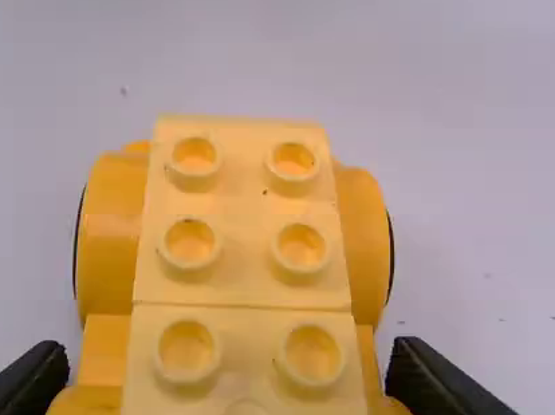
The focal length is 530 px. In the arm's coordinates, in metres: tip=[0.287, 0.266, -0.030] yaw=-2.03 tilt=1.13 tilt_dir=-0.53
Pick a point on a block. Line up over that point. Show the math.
Block: at (244, 399)
Going straight down, the gripper lands at: (233, 370)
Offset right in the image ≈ -0.003 m
Offset up in the image ≈ -0.013 m
Image right, in the arm's axes = (cos(yaw), sin(yaw)) = (cos(-2.03), sin(-2.03)) = (-0.443, -0.896)
Image up, in the arm's axes = (-sin(yaw), cos(yaw)) = (0.896, -0.443)
Move = offset right × image right + offset up × image up = -0.003 × (-0.443, -0.896) + (-0.013) × (0.896, -0.443) = (-0.010, 0.008) m
New position = tip + move = (0.287, 0.266) + (-0.010, 0.008) = (0.277, 0.274) m
Length of the move = √((-0.010)² + 0.008²) = 0.013 m
Already lined up (within 0.02 m)? 0.013 < 0.02, so yes
